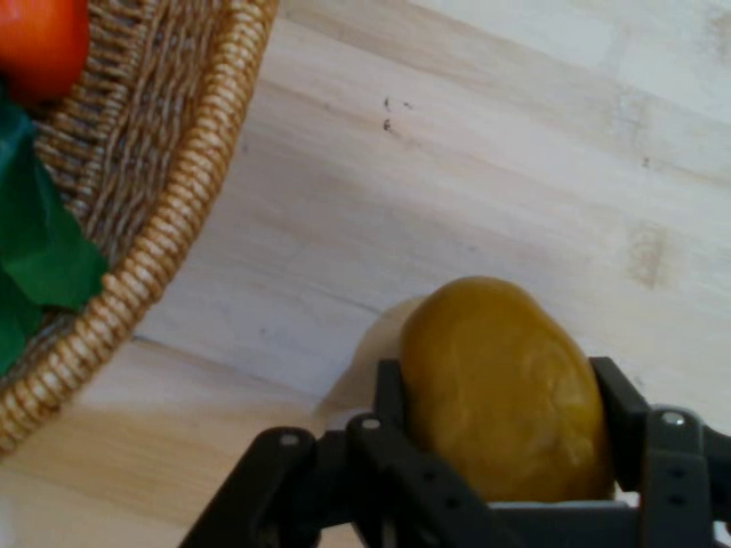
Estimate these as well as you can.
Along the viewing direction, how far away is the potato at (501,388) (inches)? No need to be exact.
6 inches
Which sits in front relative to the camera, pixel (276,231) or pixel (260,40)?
pixel (260,40)
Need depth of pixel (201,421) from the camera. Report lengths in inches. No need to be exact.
8 inches
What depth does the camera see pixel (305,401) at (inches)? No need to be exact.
8 inches
